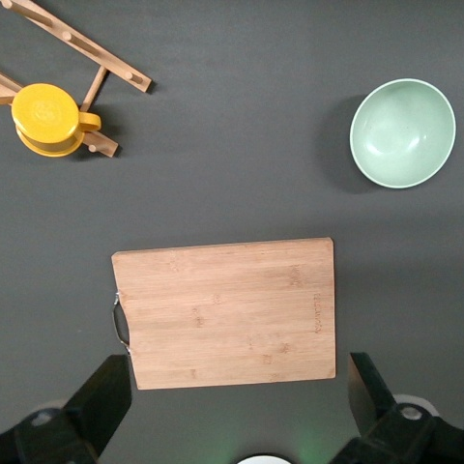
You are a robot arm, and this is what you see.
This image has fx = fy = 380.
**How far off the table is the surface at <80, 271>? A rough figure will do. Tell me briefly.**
Its height is 0 cm.

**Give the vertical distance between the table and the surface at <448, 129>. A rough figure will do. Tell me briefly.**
Its height is 4 cm.

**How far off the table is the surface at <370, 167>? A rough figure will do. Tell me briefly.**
Its height is 2 cm.

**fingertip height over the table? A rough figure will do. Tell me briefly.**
The tips are 40 cm up.

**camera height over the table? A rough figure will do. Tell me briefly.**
The camera is at 54 cm.

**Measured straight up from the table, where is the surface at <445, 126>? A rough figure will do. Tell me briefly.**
Its height is 4 cm.

